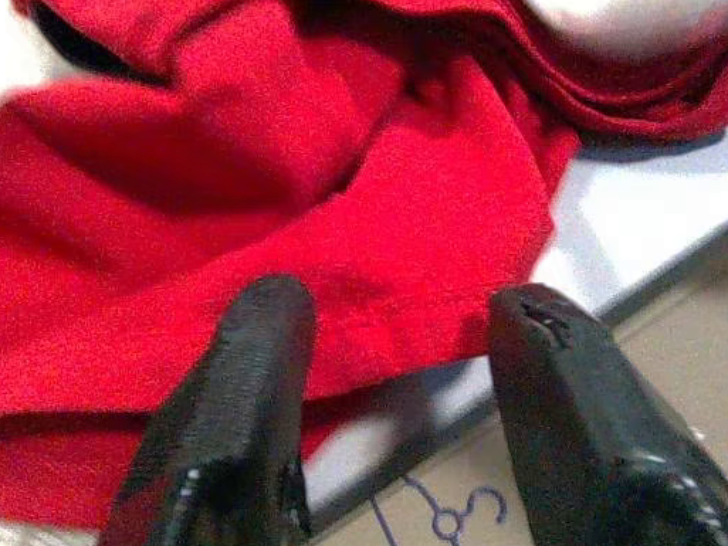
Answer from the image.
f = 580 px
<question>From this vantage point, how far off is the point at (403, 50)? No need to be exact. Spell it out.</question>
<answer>Fifteen centimetres.</answer>
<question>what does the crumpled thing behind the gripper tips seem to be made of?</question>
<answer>soft fabric</answer>
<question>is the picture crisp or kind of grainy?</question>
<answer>it's kind of grainy and a bit soft.</answer>
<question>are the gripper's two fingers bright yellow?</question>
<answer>no, they're black</answer>
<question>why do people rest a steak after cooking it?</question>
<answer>so it keeps its juices</answer>
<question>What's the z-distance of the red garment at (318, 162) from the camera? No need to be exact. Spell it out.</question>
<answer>Thirteen centimetres.</answer>
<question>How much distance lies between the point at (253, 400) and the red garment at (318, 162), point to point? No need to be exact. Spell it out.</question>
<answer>Eight centimetres.</answer>
